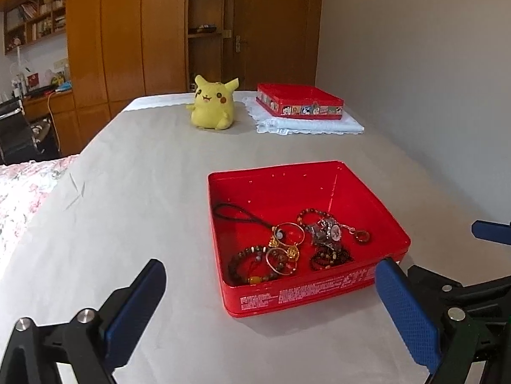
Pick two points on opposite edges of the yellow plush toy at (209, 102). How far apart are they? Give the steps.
Real span ≈ 11.7 cm
Edge pixels: (193, 100), (234, 105)
Span in the image = √((234 - 193)² + (105 - 100)²) = 41 px
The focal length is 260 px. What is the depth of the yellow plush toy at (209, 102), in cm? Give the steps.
Distance = focal length · real span / span in the image = 260 · 11.7 / 41 = 74.2 cm
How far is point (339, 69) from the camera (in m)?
2.139
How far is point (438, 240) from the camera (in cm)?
39.6
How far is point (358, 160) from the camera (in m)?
0.642
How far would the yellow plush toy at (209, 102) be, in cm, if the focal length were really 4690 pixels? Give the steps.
Distance = focal length · real span / span in the image = 4690 · 11.7 / 41 = 1338.4 cm
